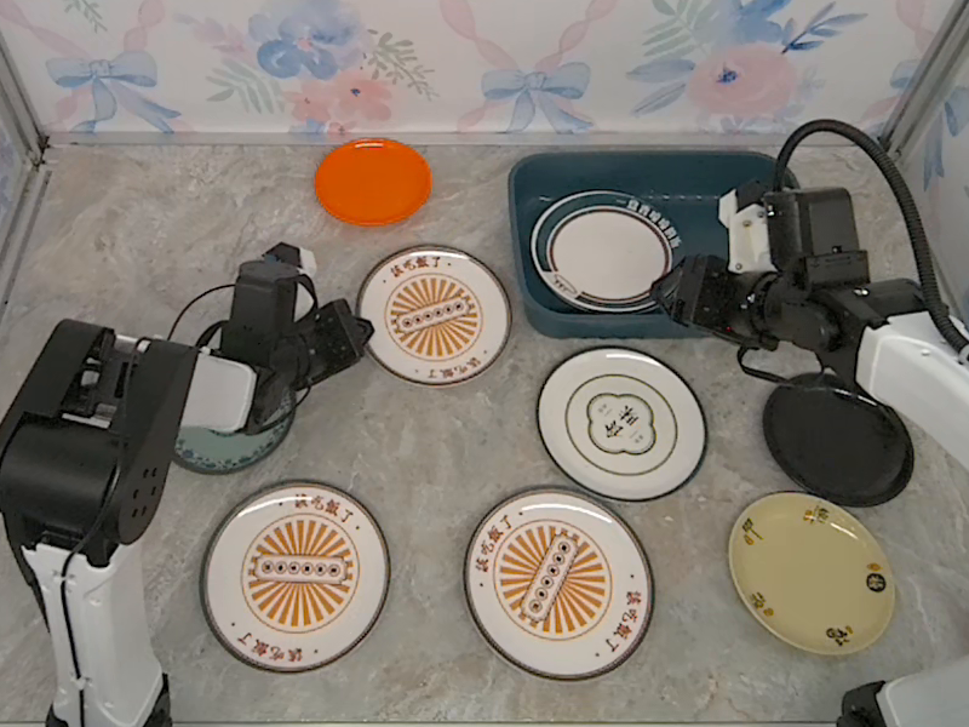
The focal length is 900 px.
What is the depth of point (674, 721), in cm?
79.2
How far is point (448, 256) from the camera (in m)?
1.071
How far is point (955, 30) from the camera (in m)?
1.099
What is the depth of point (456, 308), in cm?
104.6
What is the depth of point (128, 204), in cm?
115.8
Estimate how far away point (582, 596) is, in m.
0.848
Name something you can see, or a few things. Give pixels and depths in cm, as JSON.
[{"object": "orange plastic plate", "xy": [363, 182], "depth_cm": 118.3}, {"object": "pale yellow plate", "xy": [810, 573], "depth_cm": 86.2}, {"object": "black round plate", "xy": [833, 440], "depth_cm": 94.3}, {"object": "white flower-outline plate", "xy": [615, 423], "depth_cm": 96.3}]
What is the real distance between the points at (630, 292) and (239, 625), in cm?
54.8
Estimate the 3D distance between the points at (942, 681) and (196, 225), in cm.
87.6
